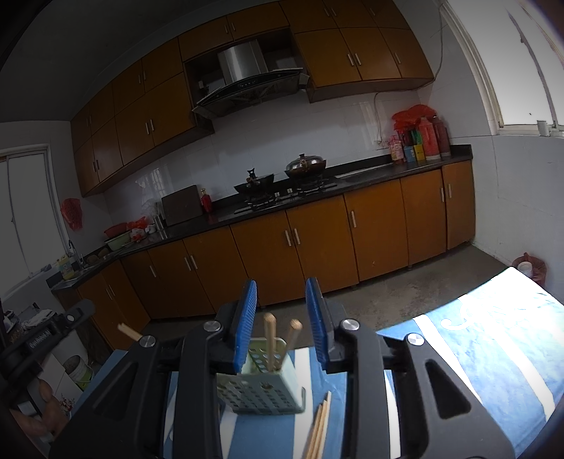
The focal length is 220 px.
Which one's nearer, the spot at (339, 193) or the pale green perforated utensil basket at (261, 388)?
The pale green perforated utensil basket at (261, 388) is nearer the lens.

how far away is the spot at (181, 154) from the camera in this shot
Roughly 1.87 m from the viewpoint.

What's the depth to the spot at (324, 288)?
It's about 1.54 m away.

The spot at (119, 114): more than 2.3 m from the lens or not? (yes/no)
No.

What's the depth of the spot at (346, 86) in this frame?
Roughly 1.38 m from the viewpoint.

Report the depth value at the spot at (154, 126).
It's about 1.43 m away.

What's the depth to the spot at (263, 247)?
The depth is 1.45 m.

